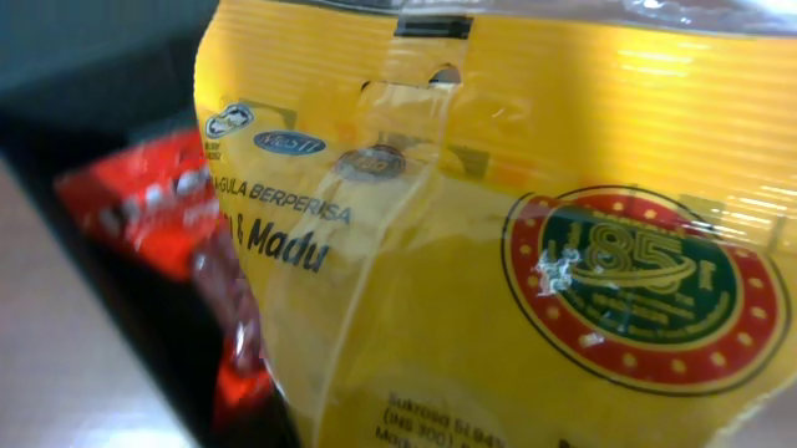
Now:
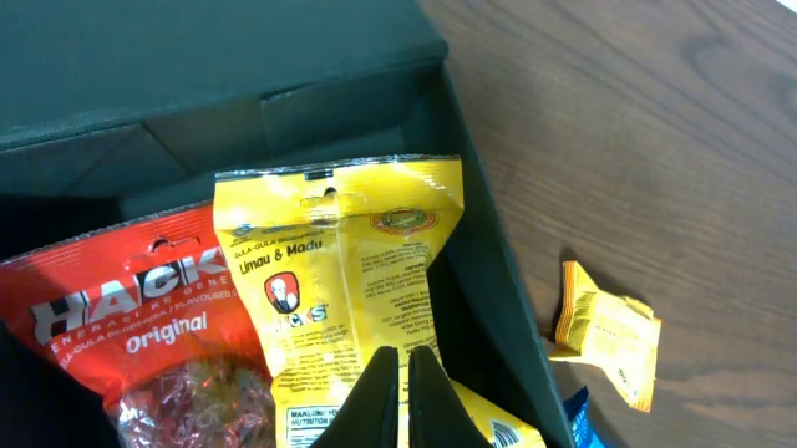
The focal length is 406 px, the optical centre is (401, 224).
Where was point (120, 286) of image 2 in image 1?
[160, 188]
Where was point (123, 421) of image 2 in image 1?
[200, 273]
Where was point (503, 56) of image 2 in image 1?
out of view
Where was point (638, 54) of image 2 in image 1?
out of view
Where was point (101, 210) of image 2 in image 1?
[113, 146]
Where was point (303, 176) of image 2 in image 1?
moved
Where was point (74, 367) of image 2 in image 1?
[147, 247]
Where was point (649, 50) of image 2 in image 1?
out of view
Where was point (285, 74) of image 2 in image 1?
out of view
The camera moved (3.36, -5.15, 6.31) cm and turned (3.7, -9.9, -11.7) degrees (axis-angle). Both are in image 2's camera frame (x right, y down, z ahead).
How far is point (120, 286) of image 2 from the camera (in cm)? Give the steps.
In image 1: (160, 188)
Lens distortion: small
Corrected for the turn = (160, 188) rotated by (-3.7, 9.9, 11.7) degrees = (256, 179)
Shift in x = 256 − 120 = 136 px
Pixels from centre = 256 − 401 = -145 px
Depth = (focal length × move right − pixels from centre × move ahead) / shift = (406 × 3.36 − (-145) × 6.31) / 136 = (1364.16 − (-914.95)) / 136 = 2279.11 / 136 = 16.8 cm
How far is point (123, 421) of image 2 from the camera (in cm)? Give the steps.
In image 1: (200, 273)
Lens distortion: small
Corrected for the turn = (200, 273) rotated by (-3.7, 9.9, 11.7) degrees = (272, 263)
Shift in y = 263 − 421 = -158 px
Pixels from centre = 263 − 224 = 39 px
Depth = (focal length × move down − pixels from centre × move ahead) / shift = (406 × (-5.15) − 39 × 6.31) / (-158) = (-2090.9 − 246.09) / (-158) = -2336.99 / (-158) = 14.8 cm
